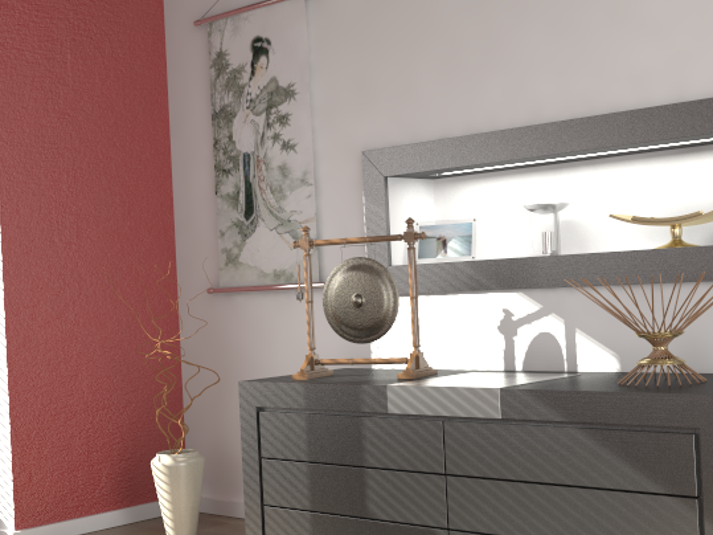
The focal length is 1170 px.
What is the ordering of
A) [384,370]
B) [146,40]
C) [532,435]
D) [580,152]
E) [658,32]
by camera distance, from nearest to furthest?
[532,435]
[658,32]
[580,152]
[384,370]
[146,40]

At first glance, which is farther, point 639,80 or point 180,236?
point 180,236

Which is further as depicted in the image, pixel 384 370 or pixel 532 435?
pixel 384 370

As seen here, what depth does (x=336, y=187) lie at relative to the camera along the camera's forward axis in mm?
4274

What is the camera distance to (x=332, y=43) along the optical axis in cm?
427

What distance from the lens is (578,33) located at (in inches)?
140

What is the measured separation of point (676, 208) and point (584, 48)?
22.6 inches

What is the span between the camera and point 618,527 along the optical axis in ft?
9.39

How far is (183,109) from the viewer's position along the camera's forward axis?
16.0 feet

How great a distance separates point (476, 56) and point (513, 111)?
0.79ft

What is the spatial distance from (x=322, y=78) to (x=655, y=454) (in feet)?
6.82

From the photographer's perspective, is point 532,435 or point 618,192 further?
point 618,192

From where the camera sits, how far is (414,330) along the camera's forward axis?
12.0 ft

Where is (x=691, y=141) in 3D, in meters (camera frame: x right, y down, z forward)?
(0.98, -0.37, 3.41)

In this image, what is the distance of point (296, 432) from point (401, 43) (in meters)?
1.39

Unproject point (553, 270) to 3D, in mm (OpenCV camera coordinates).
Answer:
(610, 10, 3615)

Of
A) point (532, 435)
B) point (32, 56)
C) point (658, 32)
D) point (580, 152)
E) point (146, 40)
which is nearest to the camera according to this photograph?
point (532, 435)

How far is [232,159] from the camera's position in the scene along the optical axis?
4.64 m

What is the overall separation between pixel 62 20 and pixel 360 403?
2104 millimetres

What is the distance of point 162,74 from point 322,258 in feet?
3.87

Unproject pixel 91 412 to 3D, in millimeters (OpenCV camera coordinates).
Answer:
(-1028, 563, 4587)

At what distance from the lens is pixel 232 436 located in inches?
185

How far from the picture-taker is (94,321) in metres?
4.62
